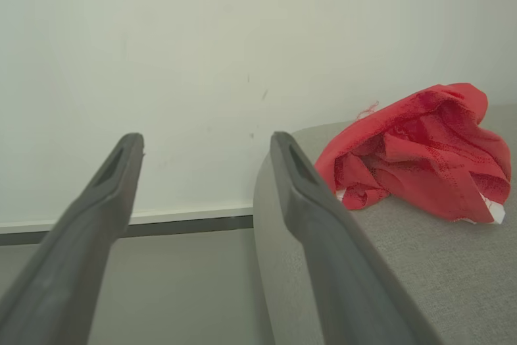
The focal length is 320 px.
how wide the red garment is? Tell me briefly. Something like 0.106 m.
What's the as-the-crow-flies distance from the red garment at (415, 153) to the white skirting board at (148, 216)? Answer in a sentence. They're about 0.612 m apart.
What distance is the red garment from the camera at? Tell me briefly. 0.284 m or so.
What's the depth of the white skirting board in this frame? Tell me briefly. Around 0.760 m.
